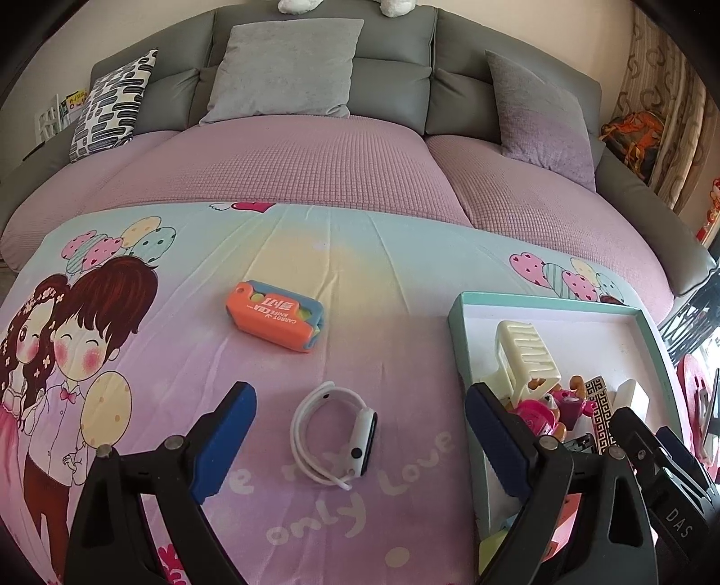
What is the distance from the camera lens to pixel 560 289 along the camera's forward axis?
25.5 centimetres

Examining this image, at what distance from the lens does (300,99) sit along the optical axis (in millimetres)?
524

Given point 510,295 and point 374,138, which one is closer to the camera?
point 510,295

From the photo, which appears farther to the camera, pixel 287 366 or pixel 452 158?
pixel 452 158

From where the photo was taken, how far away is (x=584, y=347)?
0.204 meters

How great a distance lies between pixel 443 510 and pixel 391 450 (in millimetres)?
53

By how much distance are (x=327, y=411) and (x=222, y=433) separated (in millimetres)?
93

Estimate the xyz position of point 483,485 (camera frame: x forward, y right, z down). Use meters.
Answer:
(0.119, 0.069, 0.097)

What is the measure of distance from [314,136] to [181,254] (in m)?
0.366

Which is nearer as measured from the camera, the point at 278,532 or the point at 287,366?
the point at 278,532

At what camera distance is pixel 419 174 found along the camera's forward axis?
0.411m

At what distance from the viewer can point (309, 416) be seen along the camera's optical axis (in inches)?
6.22

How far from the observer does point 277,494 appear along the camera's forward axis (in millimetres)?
129

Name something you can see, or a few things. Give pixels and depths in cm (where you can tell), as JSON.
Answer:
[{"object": "tabletop", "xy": [369, 279], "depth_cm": 23.1}, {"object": "orange folding knife toy", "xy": [275, 322], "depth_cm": 17.7}, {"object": "grey sofa", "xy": [396, 59]}, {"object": "white smartwatch", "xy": [335, 434], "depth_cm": 15.5}]

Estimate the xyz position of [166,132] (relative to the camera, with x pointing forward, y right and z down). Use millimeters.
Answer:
(615, -647, -600)

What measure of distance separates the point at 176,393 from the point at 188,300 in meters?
0.080

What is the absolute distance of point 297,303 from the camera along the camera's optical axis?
189 millimetres

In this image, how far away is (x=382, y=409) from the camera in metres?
0.168
